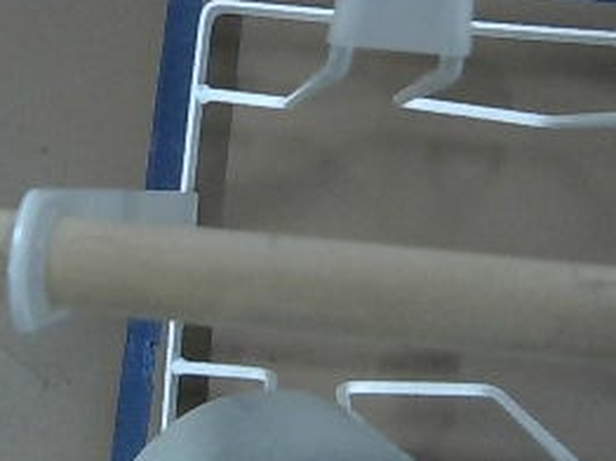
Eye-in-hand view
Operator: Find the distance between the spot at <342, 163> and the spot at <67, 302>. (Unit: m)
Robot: It comes to 0.179 m.
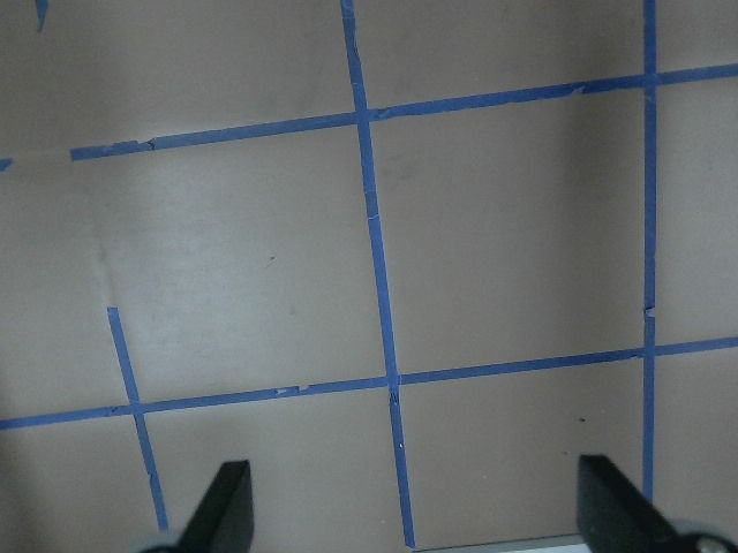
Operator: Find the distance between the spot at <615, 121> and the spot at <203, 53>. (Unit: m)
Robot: It comes to 0.344 m.
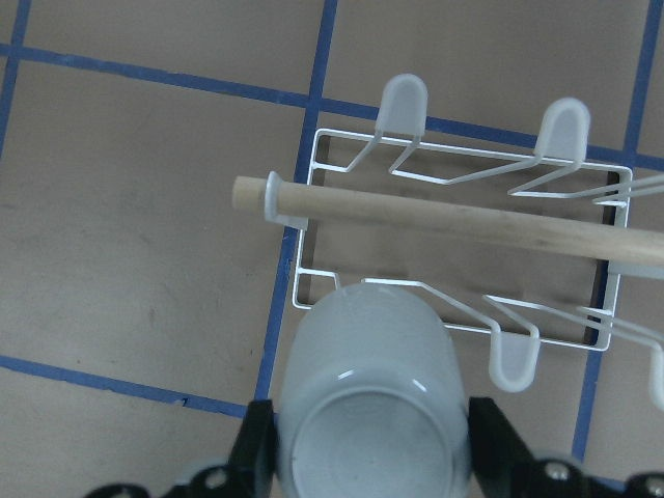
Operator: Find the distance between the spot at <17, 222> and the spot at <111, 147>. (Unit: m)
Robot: It comes to 0.095 m.
